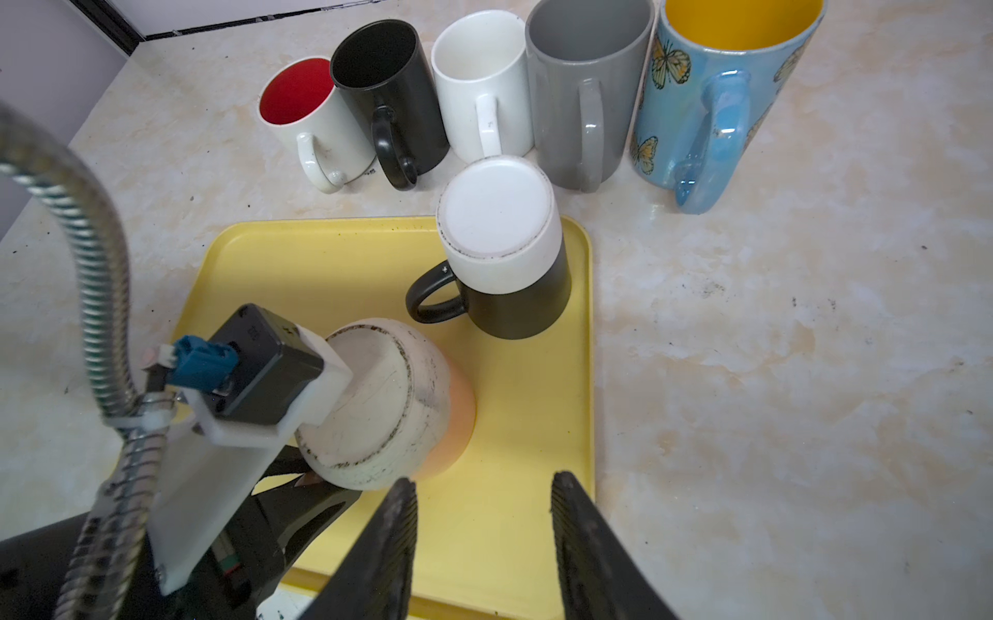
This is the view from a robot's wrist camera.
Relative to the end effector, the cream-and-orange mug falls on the left.
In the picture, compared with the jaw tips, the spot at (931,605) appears lower.
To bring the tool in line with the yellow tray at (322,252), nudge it left.
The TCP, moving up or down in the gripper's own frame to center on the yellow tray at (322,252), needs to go 3.2 centimeters down.
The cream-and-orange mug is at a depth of 17.2 centimeters.
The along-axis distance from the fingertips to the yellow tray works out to 26.3 centimeters.
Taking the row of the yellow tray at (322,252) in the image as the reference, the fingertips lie below it.
